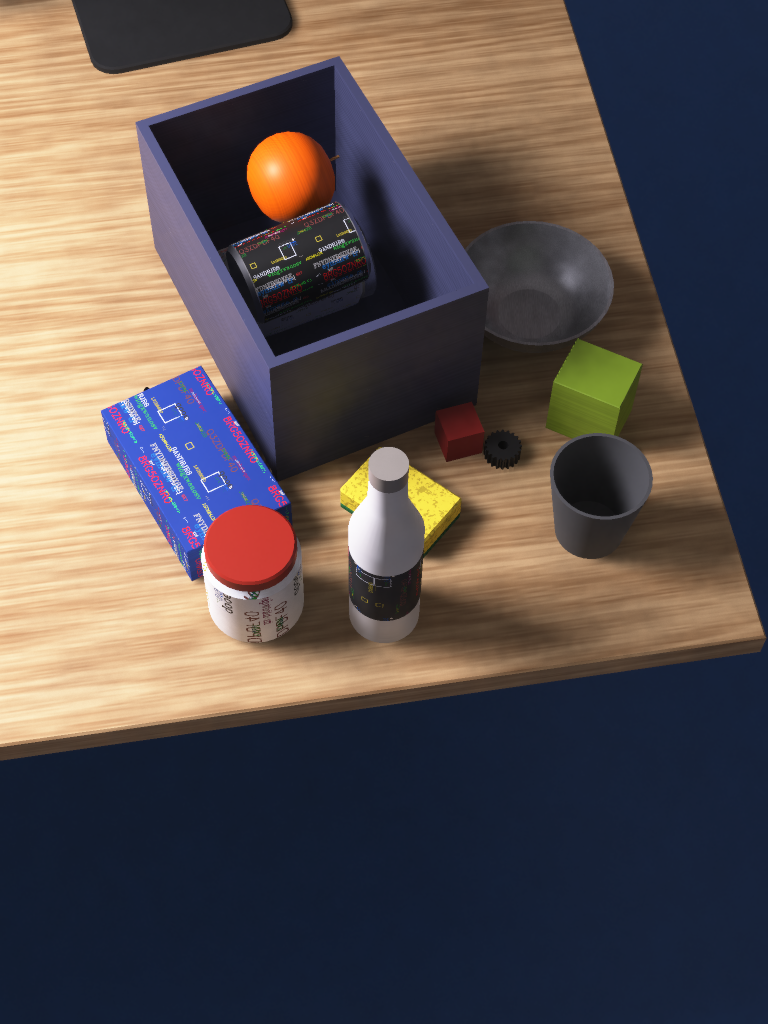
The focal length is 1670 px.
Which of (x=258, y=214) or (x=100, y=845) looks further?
(x=100, y=845)

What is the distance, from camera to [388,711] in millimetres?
2235

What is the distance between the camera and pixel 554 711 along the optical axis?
2239 mm

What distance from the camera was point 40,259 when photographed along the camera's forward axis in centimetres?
162.1

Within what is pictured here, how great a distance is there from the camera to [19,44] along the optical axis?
1.77 meters

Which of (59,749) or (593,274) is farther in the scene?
(593,274)

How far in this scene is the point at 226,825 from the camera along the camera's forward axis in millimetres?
2148

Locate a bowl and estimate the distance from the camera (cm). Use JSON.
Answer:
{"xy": [541, 285], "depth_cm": 160.7}

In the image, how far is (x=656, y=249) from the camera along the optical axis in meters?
2.66

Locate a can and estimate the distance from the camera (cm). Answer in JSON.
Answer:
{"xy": [299, 262], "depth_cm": 143.2}

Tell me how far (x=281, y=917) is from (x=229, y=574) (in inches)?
34.98

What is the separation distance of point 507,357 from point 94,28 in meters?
0.60

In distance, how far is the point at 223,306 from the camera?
142.5cm

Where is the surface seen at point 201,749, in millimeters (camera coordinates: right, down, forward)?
(-241, 314, 2203)

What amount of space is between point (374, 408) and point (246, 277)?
0.524ft

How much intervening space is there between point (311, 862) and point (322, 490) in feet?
2.59

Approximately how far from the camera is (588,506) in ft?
4.85

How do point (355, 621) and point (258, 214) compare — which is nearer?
point (355, 621)

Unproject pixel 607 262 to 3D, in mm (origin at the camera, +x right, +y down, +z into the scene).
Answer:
(210, -234, 1563)
